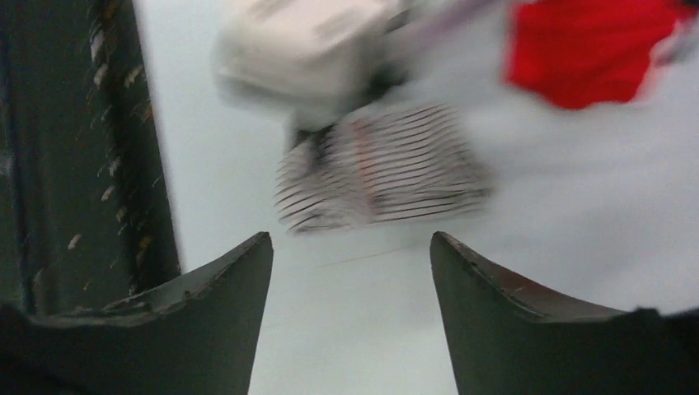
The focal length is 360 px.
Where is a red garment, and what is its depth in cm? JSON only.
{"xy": [586, 41], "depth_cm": 35.1}
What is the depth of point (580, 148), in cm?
35.9
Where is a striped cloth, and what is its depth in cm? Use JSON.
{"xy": [387, 168], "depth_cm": 30.7}
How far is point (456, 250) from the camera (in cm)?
11.8
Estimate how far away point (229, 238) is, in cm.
26.6
